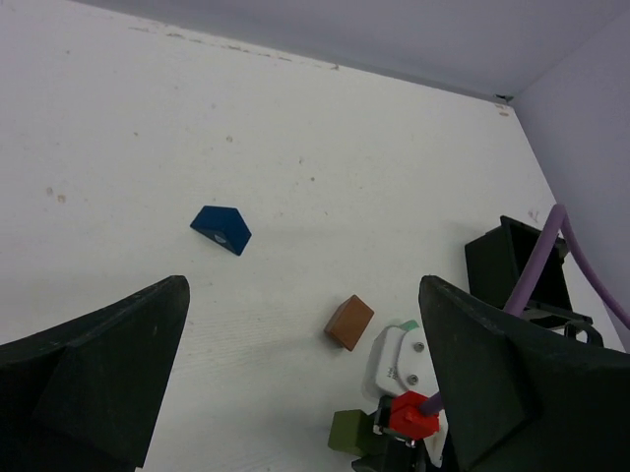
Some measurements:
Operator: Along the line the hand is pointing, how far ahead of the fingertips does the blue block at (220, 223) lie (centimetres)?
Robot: The blue block at (220, 223) is 17.5 centimetres ahead.
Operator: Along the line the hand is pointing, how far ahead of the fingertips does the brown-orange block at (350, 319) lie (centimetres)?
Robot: The brown-orange block at (350, 319) is 11.9 centimetres ahead.
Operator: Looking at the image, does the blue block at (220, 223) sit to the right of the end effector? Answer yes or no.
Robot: No
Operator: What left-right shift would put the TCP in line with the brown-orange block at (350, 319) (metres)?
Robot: From here, 0.039 metres right.
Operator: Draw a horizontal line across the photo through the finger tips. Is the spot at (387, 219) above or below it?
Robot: In the photo, the spot at (387, 219) is above the finger tips.
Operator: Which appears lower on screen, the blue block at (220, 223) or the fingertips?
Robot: In the picture, the fingertips appear lower than the blue block at (220, 223).
